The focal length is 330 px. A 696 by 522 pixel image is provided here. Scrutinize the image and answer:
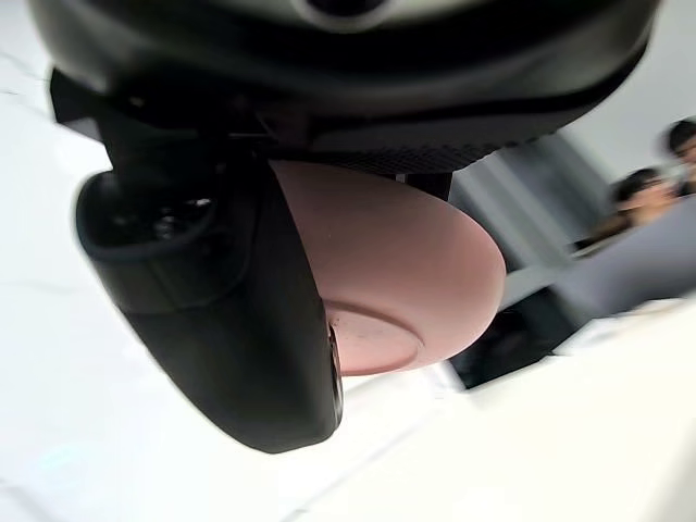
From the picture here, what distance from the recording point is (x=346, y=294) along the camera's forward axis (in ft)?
0.296

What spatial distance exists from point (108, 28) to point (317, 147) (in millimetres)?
31

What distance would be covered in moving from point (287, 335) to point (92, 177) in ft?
0.133

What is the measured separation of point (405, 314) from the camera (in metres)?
0.098

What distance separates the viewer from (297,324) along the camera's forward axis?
0.215ft

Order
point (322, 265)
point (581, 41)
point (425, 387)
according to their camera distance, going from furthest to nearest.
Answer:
point (425, 387) → point (322, 265) → point (581, 41)

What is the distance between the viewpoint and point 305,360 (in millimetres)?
70

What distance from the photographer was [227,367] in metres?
0.062

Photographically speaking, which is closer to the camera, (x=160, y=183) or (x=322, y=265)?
(x=160, y=183)

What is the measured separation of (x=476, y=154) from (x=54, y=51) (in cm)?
7.5

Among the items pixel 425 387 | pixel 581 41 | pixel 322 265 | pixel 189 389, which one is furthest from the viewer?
pixel 425 387

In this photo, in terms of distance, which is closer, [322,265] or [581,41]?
[581,41]

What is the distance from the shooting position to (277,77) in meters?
0.044

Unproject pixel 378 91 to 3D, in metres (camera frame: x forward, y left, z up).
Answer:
(0.046, -0.004, 0.024)

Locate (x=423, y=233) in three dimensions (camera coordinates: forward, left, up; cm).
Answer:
(9.0, -1.9, 0.9)

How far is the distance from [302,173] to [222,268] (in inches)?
1.48

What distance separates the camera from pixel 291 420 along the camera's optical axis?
76mm

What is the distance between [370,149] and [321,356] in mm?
47

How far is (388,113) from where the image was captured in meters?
0.050

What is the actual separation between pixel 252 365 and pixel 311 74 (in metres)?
0.050

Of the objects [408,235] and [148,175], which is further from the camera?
[408,235]

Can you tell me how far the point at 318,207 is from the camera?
81mm

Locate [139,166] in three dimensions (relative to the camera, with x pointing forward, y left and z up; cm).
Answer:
(4.9, 3.2, 1.5)
